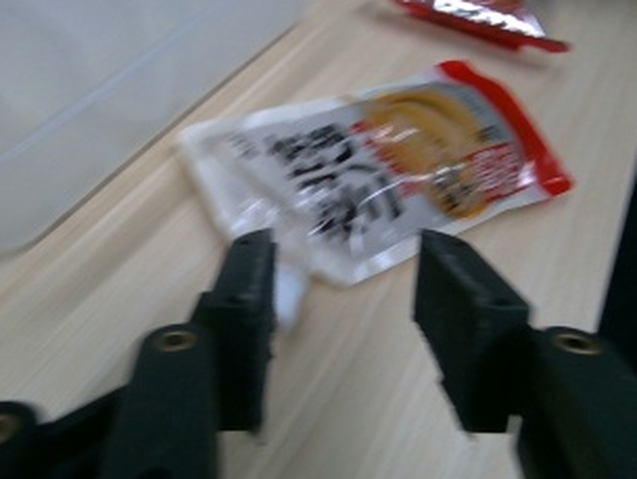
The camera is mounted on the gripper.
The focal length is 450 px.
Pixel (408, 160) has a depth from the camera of 19.3 cm.
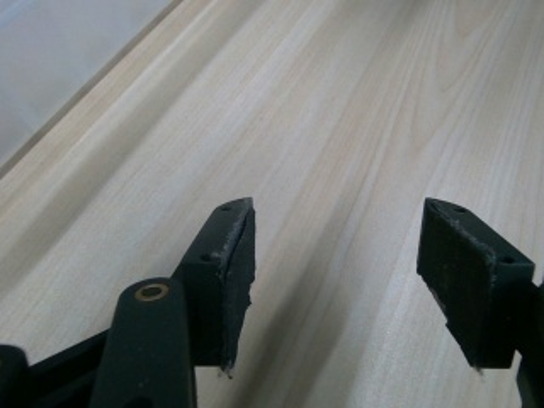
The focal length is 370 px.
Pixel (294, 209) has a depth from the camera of 14.4 cm.
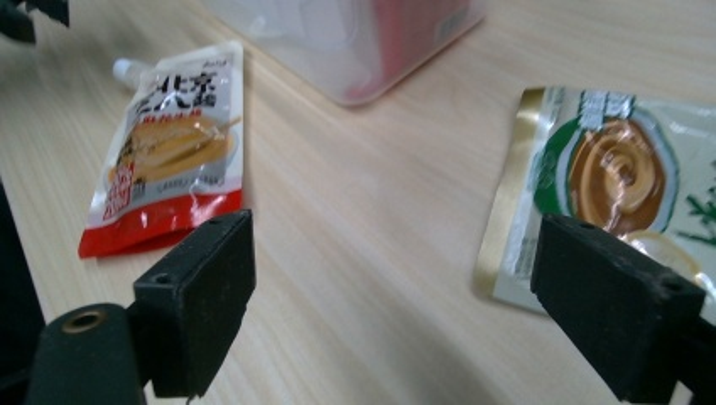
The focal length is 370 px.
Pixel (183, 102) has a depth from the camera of 23.9 cm.
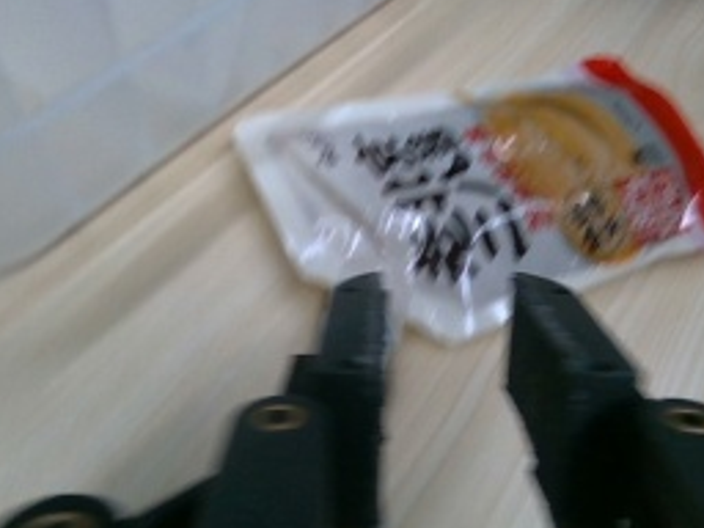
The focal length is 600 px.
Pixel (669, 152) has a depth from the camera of 20.5 cm.
